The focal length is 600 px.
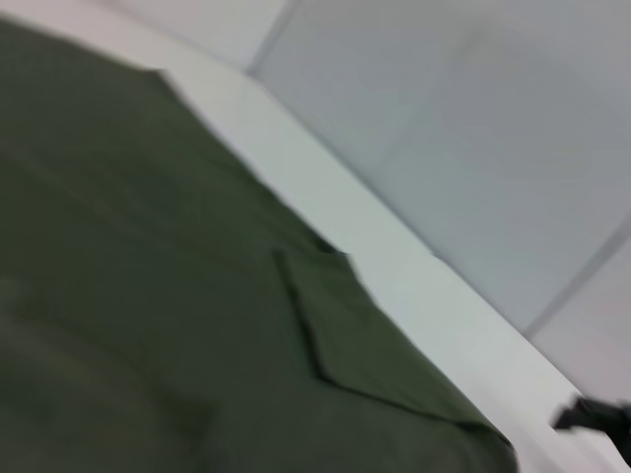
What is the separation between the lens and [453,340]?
692 mm

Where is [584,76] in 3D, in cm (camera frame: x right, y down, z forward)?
(40.3, -24.1, 88.9)

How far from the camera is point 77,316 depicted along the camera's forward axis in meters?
0.328

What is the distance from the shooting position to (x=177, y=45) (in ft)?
3.536

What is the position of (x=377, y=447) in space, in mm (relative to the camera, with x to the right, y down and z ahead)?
(46, 140, 406)

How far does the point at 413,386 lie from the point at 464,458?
70 mm

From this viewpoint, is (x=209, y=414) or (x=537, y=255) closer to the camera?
(x=209, y=414)

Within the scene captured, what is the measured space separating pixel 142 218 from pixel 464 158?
65.6 centimetres

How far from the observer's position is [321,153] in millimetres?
1091

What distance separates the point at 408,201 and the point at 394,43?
0.286 meters

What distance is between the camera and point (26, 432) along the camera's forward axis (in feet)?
0.809

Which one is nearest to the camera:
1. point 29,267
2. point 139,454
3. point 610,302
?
point 139,454

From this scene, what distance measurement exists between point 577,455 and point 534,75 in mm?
566

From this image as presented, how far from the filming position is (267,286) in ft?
1.651

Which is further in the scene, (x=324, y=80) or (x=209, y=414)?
(x=324, y=80)

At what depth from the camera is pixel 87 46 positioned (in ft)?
2.474

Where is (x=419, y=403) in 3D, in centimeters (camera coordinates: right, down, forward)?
(9.1, 13.4, 49.4)

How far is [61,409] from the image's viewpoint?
10.59 inches

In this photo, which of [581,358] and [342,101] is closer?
[581,358]

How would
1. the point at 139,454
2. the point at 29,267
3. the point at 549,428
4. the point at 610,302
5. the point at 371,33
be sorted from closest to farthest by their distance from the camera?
1. the point at 139,454
2. the point at 29,267
3. the point at 549,428
4. the point at 610,302
5. the point at 371,33

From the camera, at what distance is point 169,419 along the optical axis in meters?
0.308

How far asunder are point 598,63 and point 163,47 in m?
0.673

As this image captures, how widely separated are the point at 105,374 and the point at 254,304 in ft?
0.564
